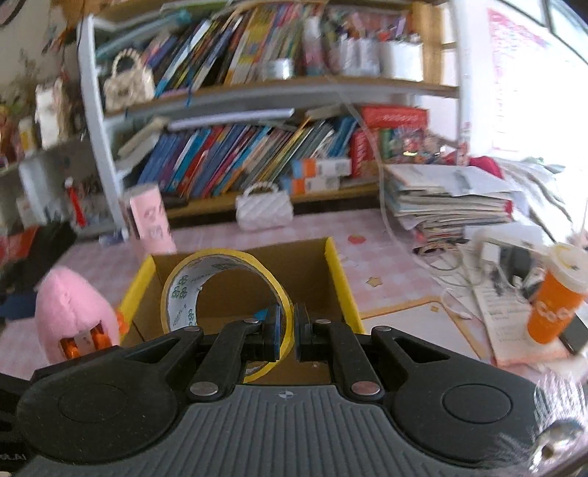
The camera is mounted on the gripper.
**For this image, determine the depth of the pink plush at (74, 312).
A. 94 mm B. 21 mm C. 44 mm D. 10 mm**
A

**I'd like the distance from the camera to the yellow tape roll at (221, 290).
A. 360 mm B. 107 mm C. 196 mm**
A

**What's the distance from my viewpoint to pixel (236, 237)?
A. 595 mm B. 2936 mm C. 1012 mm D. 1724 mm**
A

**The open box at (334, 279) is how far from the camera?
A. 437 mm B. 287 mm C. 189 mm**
B

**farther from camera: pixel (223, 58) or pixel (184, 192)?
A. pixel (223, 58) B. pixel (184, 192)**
B

